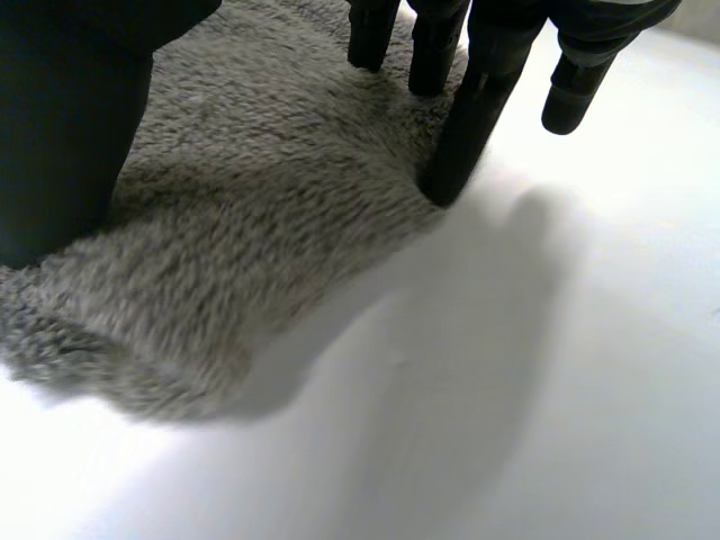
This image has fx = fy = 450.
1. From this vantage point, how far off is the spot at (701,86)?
0.346 m
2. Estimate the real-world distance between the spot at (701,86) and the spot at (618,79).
0.079 m
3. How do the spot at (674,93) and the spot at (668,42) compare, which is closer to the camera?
the spot at (674,93)
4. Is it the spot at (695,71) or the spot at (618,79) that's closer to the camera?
the spot at (618,79)
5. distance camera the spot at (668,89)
0.326 m
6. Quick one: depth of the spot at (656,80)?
0.340 m
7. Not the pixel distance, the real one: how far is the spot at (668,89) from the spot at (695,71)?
0.096 m
